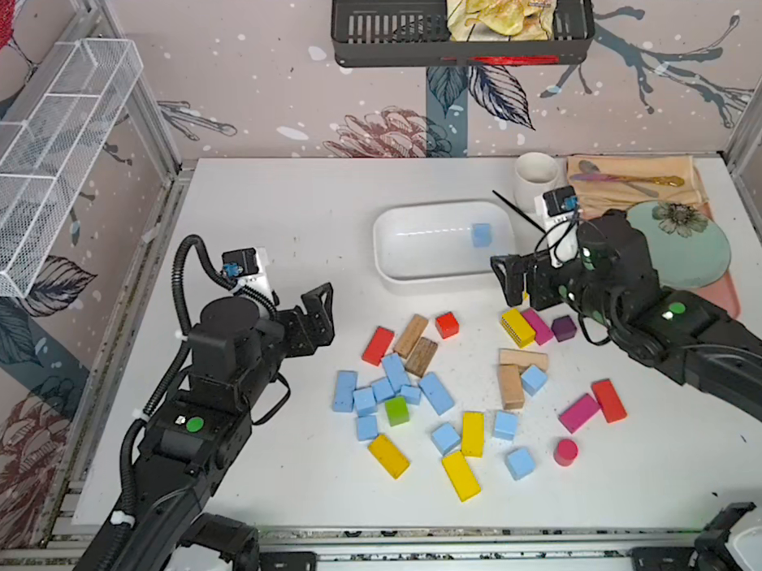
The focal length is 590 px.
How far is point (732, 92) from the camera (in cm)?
115.2
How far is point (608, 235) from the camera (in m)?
0.615
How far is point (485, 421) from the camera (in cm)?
87.9
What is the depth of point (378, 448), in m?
0.853
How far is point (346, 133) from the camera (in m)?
1.223
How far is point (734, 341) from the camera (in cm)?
54.3
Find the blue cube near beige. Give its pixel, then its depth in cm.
(532, 380), 89.7 cm
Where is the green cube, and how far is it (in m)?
(399, 411), 0.877 m
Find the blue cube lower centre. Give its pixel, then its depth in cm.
(445, 436), 85.2 cm
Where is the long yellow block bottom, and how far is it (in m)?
(456, 463), 0.840 m
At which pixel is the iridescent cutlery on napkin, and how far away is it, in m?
(590, 172), 1.190 m
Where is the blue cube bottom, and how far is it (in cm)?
(519, 464), 82.9 cm
